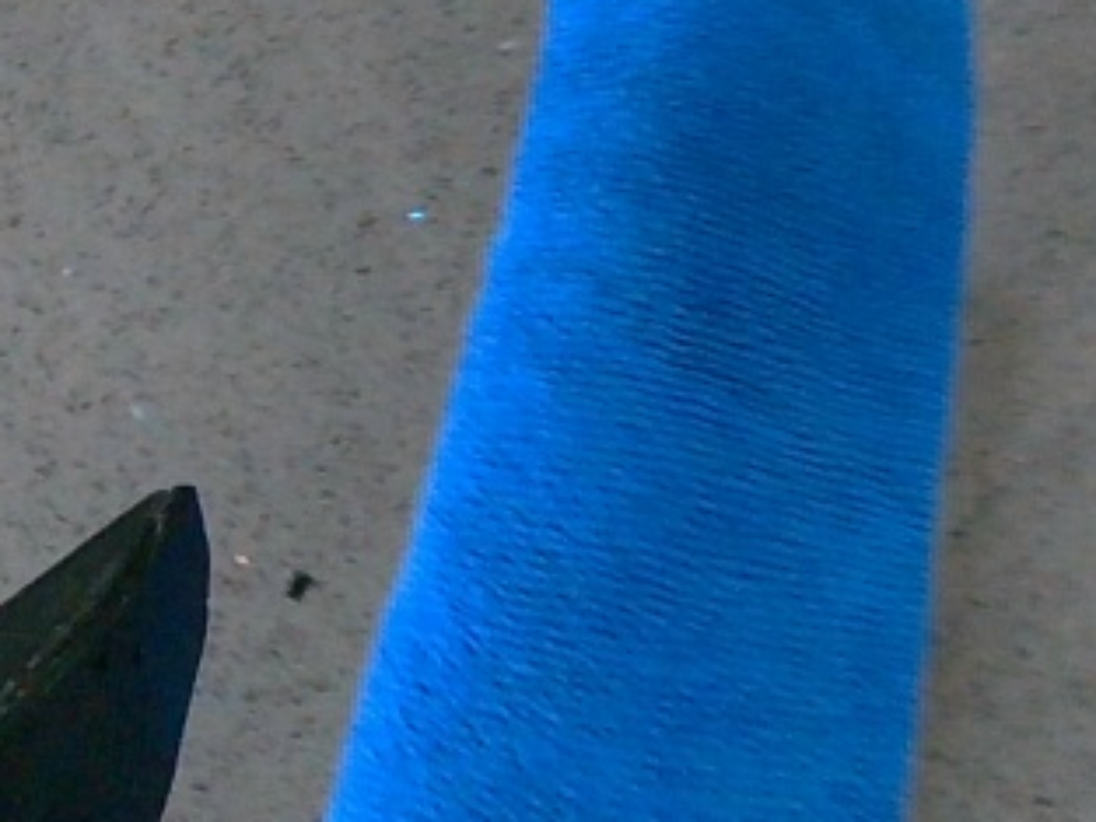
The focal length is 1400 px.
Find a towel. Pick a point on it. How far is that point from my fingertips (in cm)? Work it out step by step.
Where the fingertips would meet: at (758, 549), depth ≈ 10.2 cm
Towel: at (691, 449), depth ≈ 24.8 cm
Ahead = object depth - fingertip depth = 24.8 - 10.2 = 14.6 cm
Right of the fingertips ≈ 0.1 cm
Down from the fingertips ≈ 1.3 cm
Distance = √(ahead² + right² + down²) = √(14.6² + 0.1² + 1.3²) = 14.7 cm
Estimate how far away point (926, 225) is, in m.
0.285
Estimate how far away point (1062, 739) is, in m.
0.360
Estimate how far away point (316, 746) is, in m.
0.360
